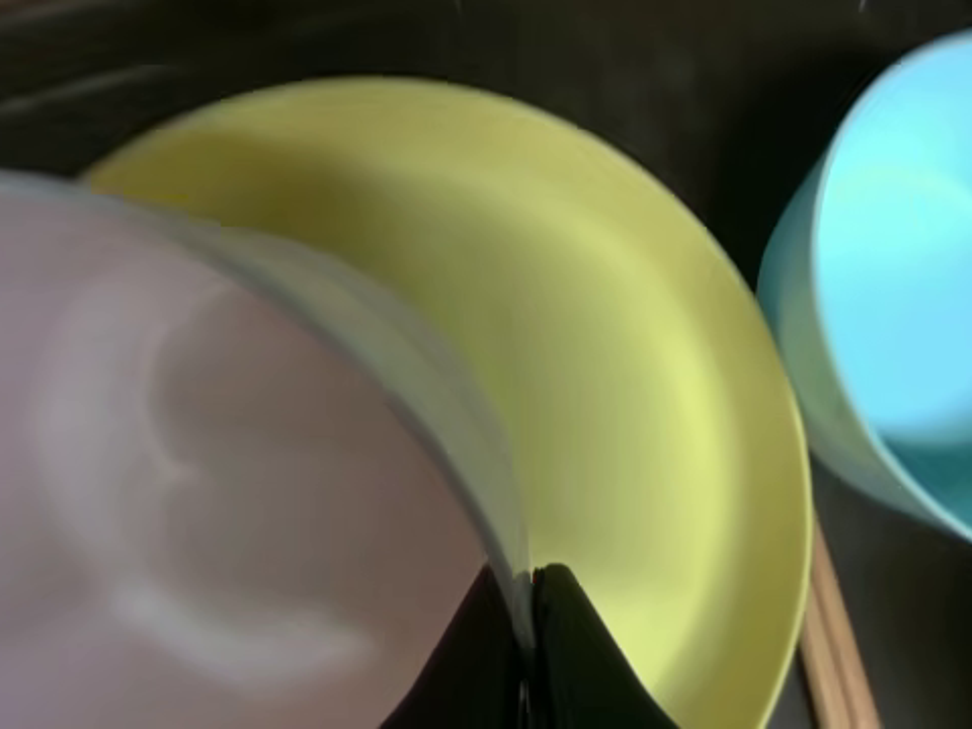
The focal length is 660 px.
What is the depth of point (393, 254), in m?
0.17
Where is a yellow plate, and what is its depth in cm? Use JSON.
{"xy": [634, 385], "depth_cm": 16.6}
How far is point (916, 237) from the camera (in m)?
0.19
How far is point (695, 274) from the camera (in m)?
0.16
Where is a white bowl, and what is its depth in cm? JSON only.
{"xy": [130, 466], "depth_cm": 13.1}
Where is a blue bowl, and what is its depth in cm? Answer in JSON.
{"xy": [960, 304], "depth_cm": 18.9}
